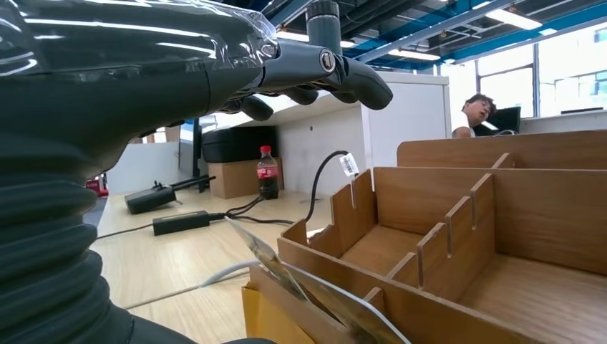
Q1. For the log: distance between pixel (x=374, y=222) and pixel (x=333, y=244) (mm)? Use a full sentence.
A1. Measured point to point, pixel (x=374, y=222) and pixel (x=333, y=244) are 39 mm apart.

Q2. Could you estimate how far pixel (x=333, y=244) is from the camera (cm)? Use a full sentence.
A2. Measured from the camera, pixel (x=333, y=244) is 21.7 cm away.

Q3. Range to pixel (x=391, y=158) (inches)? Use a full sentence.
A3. In camera coordinates, pixel (x=391, y=158) has a depth of 17.9 in.

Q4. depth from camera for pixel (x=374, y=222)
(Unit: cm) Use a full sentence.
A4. Seen from the camera, pixel (x=374, y=222) lies at a depth of 23.6 cm.

